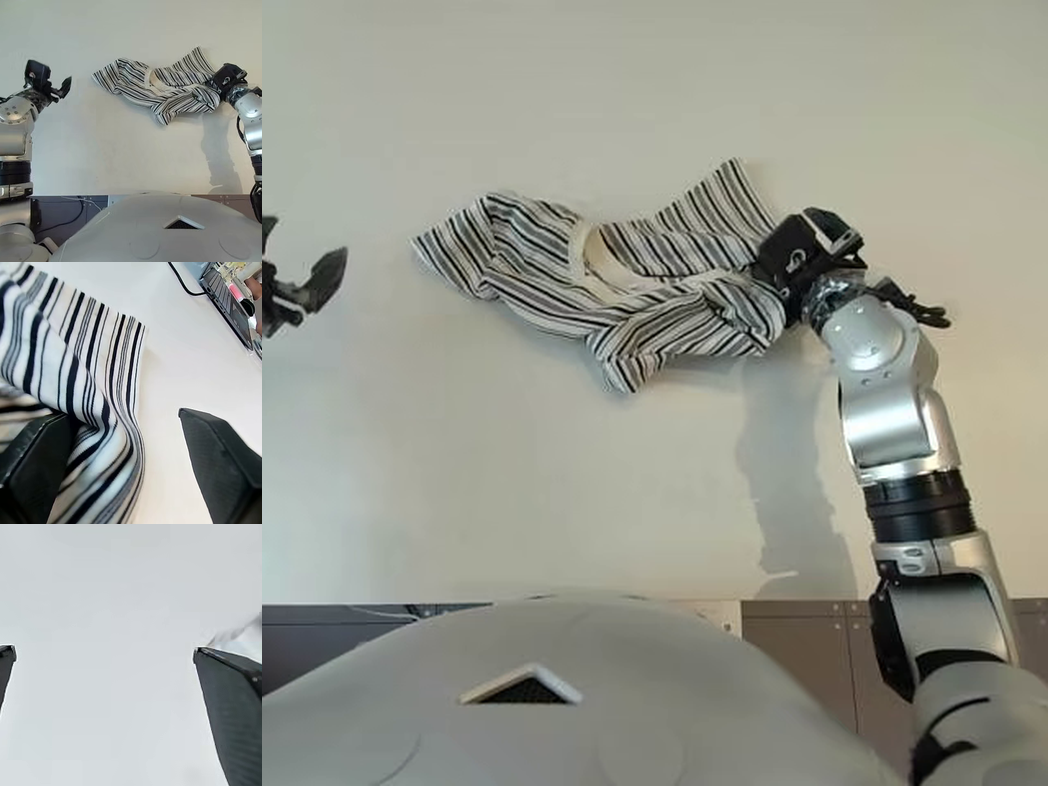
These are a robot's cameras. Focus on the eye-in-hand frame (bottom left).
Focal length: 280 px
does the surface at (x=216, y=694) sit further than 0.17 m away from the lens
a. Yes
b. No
b
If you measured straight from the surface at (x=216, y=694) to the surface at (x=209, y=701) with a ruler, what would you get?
0.6 cm
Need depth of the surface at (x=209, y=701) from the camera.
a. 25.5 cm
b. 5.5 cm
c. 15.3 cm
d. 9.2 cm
d
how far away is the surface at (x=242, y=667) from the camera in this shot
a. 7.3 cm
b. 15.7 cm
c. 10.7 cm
a
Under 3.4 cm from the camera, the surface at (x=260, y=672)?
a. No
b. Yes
a
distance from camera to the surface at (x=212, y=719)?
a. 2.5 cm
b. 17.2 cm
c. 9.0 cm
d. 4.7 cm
c
